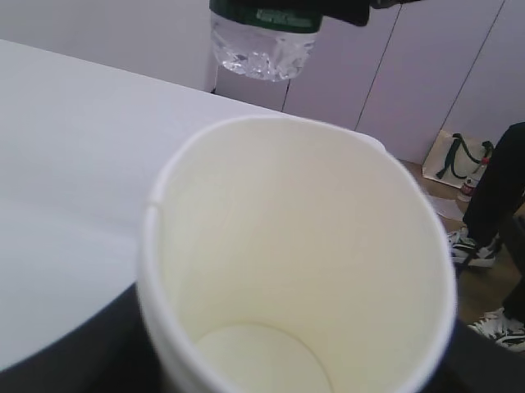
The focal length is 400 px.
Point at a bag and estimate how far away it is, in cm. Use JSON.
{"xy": [454, 155], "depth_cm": 203.4}
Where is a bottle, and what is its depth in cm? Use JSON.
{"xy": [462, 196], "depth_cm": 202.1}
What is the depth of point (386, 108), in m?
2.029
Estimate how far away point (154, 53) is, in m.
1.185
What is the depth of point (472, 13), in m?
1.747
